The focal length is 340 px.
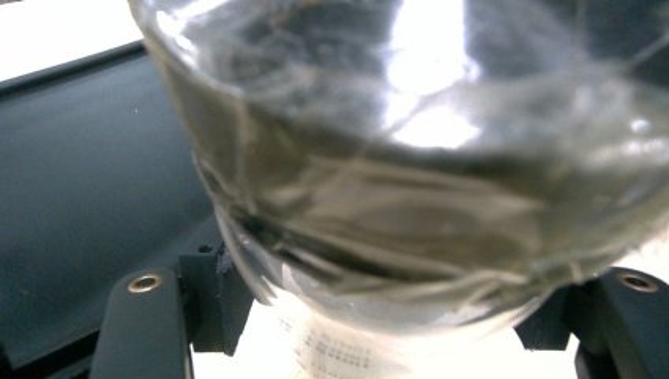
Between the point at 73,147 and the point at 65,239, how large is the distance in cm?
6.5

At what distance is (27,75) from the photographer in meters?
0.235

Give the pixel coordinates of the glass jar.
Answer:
(411, 158)

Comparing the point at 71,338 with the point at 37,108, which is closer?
the point at 71,338

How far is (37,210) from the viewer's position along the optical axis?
181 mm

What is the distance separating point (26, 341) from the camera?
14.6cm

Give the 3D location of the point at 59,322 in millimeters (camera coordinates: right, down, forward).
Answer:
(-124, 60, 152)

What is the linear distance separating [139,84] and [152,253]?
0.144m

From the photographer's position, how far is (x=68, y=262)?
6.65 inches

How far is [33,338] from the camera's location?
147mm

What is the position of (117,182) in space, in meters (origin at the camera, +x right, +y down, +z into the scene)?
(-0.129, -0.004, 0.203)

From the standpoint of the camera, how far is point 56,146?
0.678ft

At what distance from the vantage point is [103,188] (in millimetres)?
198

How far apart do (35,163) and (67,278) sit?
0.263ft

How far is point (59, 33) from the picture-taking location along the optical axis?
267mm

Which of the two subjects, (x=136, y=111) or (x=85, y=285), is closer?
(x=85, y=285)

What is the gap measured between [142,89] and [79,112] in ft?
0.146

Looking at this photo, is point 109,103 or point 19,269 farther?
point 109,103
